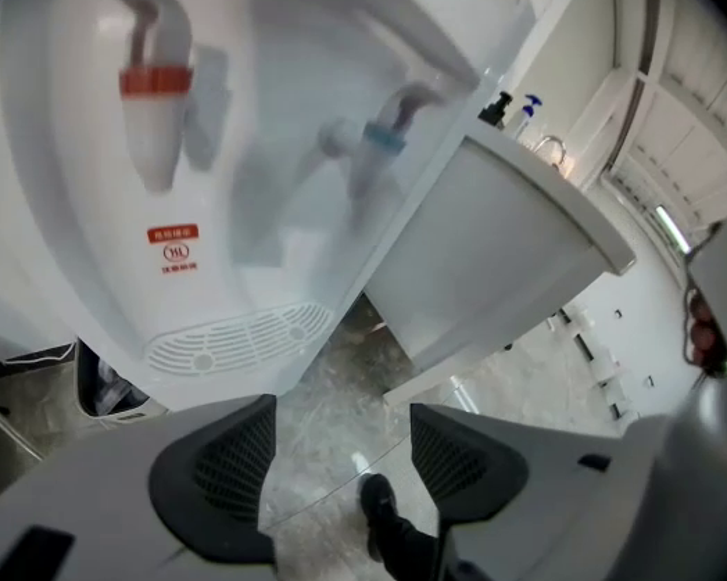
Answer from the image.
Relative to the camera, the drip grille near column 233, row 340 sits at a depth of twenty centimetres.
Of the pair the surface at column 279, row 327 and the surface at column 515, row 388, the one farther out is the surface at column 515, row 388.
The distance from the surface at column 498, row 236 to the drip grille near column 233, row 340 is fifty-three centimetres.
Between the surface at column 229, row 223 and the surface at column 348, row 370, the distance is sixty-nine centimetres.
In camera coordinates, the surface at column 221, row 246 has a depth of fourteen centimetres.
